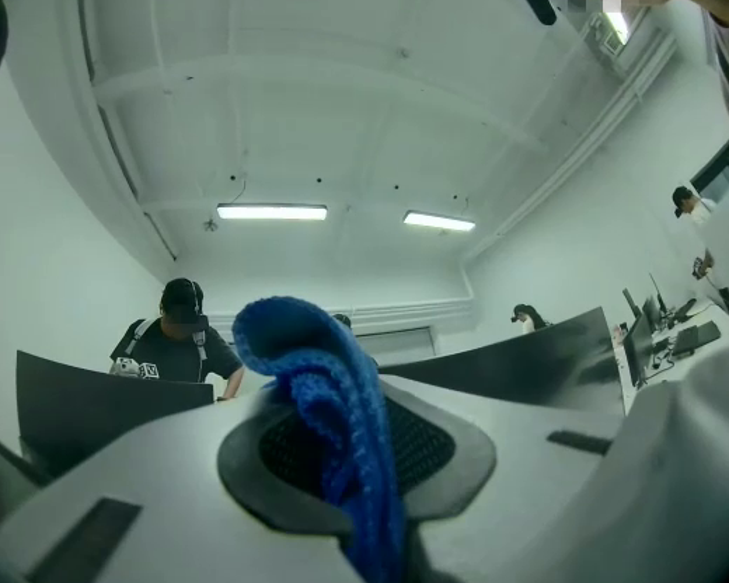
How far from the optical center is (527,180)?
265.0 centimetres

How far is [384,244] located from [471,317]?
92.32 inches

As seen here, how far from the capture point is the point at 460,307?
4018 millimetres

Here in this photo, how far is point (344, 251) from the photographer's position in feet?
11.75

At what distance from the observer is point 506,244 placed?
3.26 m

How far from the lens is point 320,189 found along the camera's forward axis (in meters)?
2.53

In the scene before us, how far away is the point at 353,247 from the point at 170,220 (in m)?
2.94

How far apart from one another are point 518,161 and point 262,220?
3898 millimetres

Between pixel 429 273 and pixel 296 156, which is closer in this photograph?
pixel 296 156

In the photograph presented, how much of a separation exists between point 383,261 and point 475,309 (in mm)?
2104

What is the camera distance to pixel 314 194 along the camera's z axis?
101.05 inches

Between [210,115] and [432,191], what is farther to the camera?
[432,191]

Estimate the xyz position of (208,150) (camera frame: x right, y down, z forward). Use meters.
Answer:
(-1.676, -1.504, 1.650)

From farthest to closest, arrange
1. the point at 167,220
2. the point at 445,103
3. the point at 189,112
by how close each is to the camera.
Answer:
the point at 167,220, the point at 445,103, the point at 189,112

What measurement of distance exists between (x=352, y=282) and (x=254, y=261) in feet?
5.45

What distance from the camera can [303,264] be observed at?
337.1 centimetres

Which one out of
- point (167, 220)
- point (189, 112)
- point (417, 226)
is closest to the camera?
point (189, 112)

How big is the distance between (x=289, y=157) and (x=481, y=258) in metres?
3.66

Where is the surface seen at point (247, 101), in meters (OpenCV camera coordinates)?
(-1.081, -1.774, 1.364)

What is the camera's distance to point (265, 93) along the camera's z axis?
1.34 metres

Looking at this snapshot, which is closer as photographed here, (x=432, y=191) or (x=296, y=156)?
(x=296, y=156)

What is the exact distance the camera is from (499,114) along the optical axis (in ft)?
5.92

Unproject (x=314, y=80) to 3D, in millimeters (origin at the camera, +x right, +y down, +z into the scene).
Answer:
(-424, -1900, 1353)
